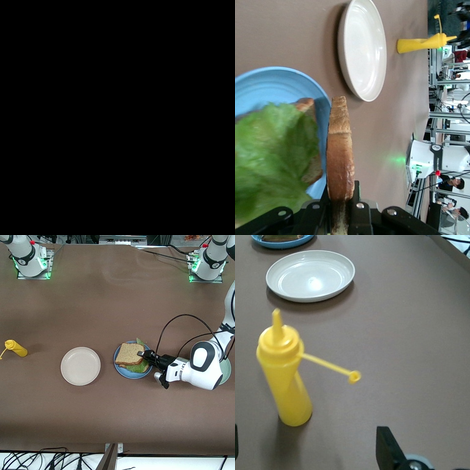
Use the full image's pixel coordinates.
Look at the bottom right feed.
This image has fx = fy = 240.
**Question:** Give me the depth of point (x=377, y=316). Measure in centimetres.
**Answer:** 46.0 centimetres

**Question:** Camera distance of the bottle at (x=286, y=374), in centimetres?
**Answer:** 22.7 centimetres

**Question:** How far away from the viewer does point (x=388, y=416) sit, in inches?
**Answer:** 12.9 inches

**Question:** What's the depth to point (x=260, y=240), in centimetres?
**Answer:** 63.2 centimetres

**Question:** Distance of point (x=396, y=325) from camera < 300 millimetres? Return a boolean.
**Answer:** false

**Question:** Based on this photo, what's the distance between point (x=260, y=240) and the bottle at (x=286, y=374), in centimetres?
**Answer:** 56.2 centimetres

